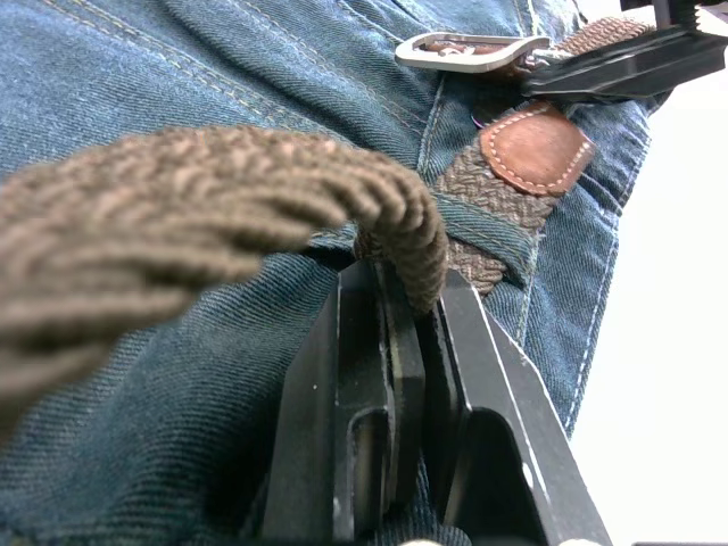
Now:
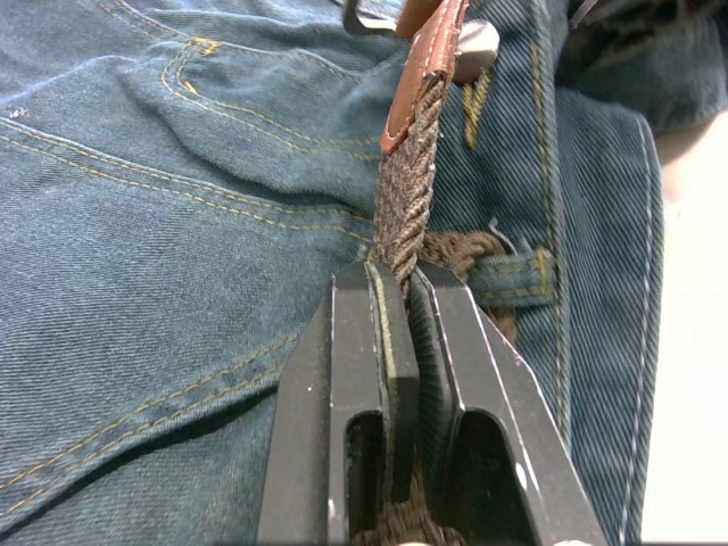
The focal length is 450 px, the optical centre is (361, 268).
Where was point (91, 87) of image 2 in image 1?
out of view
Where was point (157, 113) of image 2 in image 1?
out of view
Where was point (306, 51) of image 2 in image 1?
out of view
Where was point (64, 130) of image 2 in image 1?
out of view
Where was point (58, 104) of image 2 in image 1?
out of view
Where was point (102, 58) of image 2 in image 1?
out of view
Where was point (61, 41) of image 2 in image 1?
out of view
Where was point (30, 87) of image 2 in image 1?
out of view
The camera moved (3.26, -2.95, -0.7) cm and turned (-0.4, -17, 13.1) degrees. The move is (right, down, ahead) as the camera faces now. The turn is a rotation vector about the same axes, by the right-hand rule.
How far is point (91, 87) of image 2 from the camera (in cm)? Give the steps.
Same point in image 1: out of view, so can't triangulate
Depth by eye ≈ 19.0 cm
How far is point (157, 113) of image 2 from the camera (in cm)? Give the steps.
Same point in image 1: out of view, so can't triangulate
Depth by eye ≈ 17.8 cm
